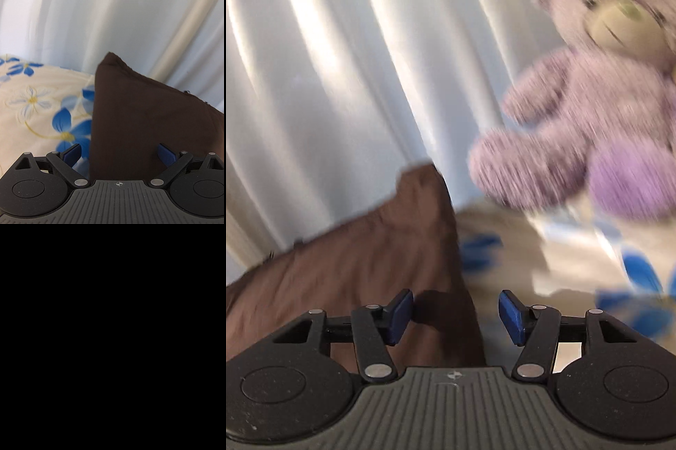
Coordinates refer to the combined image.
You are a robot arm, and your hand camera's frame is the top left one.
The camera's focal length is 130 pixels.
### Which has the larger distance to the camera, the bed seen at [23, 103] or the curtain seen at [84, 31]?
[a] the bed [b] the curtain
b

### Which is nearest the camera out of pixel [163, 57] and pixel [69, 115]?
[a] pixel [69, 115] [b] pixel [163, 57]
a

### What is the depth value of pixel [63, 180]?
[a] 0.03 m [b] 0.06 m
b

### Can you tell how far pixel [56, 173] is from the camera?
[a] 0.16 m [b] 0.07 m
b

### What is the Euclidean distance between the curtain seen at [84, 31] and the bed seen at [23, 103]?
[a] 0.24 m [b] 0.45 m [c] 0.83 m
a

